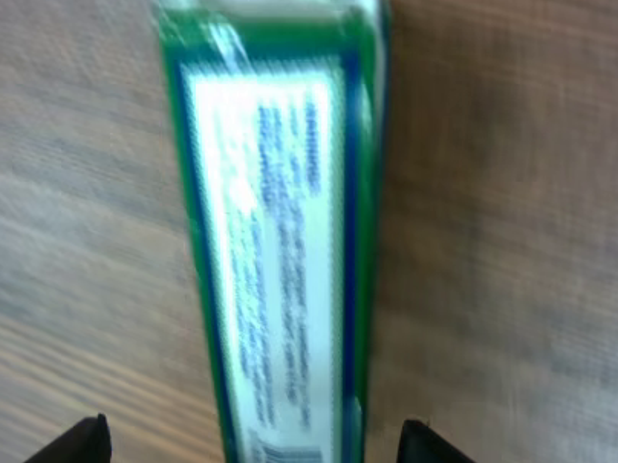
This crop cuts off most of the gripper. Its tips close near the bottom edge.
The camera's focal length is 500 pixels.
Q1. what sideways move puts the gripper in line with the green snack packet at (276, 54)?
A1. The side offset from the fingertips to the green snack packet at (276, 54) works out to 0.3 centimetres right.

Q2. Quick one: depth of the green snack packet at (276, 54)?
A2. Along the camera's viewing axis, the green snack packet at (276, 54) is 5.8 centimetres out.

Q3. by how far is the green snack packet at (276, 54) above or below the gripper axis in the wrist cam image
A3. Seen from the wrist camera, the green snack packet at (276, 54) sits off the gripper axis vertically, at 6.9 centimetres up.

